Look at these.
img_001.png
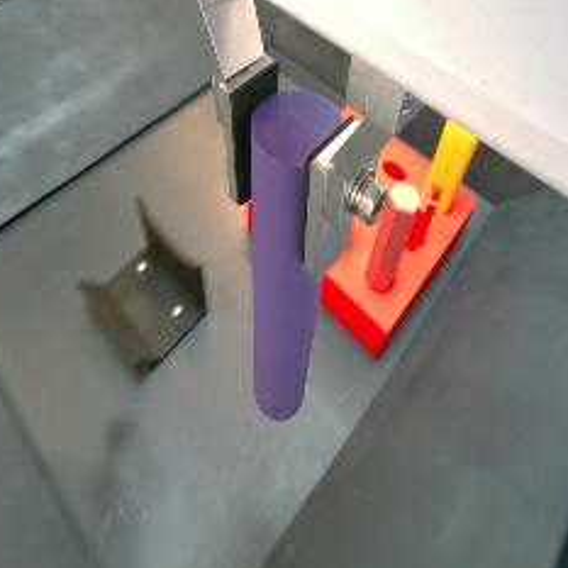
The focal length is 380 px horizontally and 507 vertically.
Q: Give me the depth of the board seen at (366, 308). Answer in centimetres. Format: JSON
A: {"answer_cm": 44.8}
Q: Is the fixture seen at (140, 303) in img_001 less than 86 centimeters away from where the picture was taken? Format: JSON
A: {"answer": true}
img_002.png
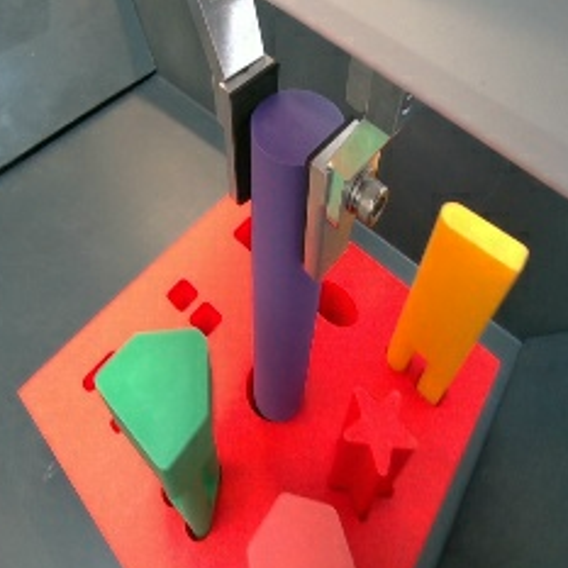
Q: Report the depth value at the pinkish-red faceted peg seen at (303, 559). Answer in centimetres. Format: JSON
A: {"answer_cm": 11.0}
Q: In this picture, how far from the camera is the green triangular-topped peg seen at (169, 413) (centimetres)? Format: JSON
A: {"answer_cm": 13.0}
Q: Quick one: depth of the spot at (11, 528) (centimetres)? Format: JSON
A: {"answer_cm": 24.4}
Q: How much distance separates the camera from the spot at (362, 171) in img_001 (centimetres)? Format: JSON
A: {"answer_cm": 11.1}
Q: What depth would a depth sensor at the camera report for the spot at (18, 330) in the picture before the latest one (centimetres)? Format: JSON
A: {"answer_cm": 46.3}
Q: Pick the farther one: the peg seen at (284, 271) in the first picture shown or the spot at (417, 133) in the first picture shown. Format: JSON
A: {"answer": "spot at (417, 133) in the first picture shown"}
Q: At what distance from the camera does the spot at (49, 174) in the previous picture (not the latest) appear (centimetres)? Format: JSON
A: {"answer_cm": 56.3}
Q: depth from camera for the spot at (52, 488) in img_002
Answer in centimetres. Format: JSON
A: {"answer_cm": 25.7}
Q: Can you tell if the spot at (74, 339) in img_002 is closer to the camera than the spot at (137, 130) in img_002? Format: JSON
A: {"answer": true}
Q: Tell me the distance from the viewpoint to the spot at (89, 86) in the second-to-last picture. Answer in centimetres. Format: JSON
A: {"answer_cm": 59.5}
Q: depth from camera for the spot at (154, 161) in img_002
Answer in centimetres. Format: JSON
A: {"answer_cm": 42.7}
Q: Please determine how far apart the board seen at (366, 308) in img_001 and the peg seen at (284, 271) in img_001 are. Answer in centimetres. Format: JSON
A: {"answer_cm": 31.5}
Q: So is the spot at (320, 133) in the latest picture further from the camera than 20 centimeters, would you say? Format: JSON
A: {"answer": false}
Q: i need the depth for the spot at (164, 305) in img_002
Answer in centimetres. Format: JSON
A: {"answer_cm": 27.4}
